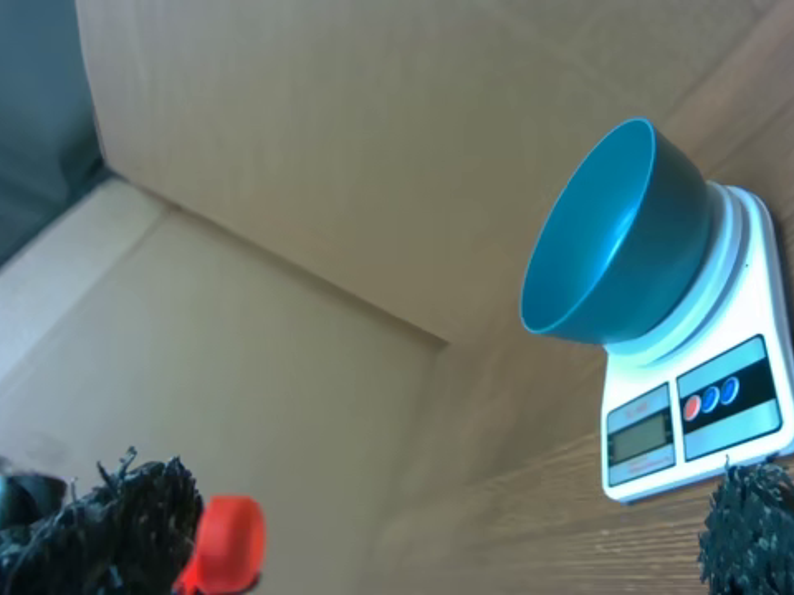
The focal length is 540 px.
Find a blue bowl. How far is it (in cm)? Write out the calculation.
Position in the image: (617, 255)
Edge pixels: (570, 340), (675, 147)
Size in pixels = √((675 - 570)² + (340 - 147)²) = 220 px
Actual size ≈ 13.8 cm
Distance = focal length × actual size / size in pixels = 540 × 13.8 / 220 = 33.9 cm
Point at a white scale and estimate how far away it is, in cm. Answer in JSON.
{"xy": [702, 402], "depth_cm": 31.4}
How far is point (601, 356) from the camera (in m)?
0.495
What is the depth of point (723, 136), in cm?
46.8
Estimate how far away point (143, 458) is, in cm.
87.7
